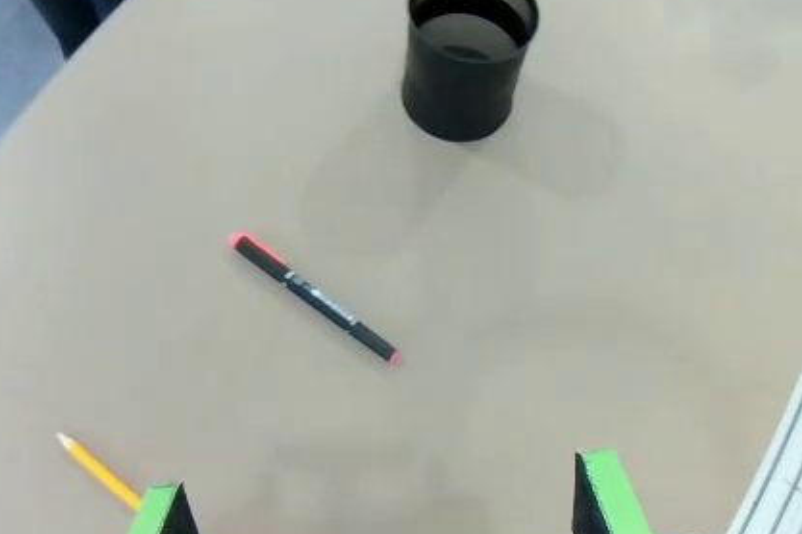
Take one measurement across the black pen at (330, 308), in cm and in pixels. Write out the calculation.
Physical size ≈ 13.9 cm
Edge pixels: (232, 234), (399, 360)
Apparent size = √((399 - 232)² + (360 - 234)²) = 209 px
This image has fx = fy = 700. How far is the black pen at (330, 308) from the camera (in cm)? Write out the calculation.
Depth = focal length · physical size / apparent size = 700 · 13.9 / 209 = 46.6 cm
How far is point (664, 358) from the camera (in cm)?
44.5
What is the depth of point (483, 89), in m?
0.424
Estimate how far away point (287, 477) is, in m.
0.426
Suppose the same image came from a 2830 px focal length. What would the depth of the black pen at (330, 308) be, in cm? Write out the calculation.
Depth = focal length · physical size / apparent size = 2830 · 13.9 / 209 = 188.2 cm
